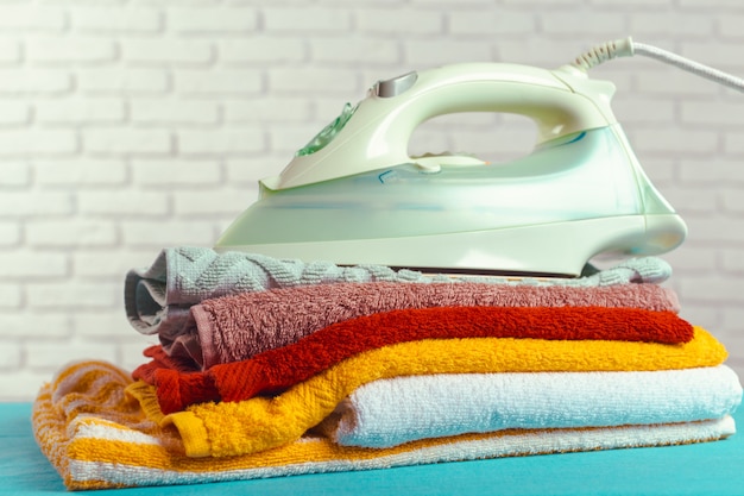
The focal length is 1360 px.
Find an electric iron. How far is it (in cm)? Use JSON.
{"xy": [465, 192], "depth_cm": 96.6}
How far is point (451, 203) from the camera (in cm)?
96.0
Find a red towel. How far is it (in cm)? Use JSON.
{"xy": [399, 331], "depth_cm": 78.9}
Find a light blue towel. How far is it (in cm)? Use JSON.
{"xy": [257, 270], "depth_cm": 83.8}
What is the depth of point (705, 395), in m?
0.861
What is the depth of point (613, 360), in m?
0.837
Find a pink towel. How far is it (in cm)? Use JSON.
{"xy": [360, 300], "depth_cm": 80.8}
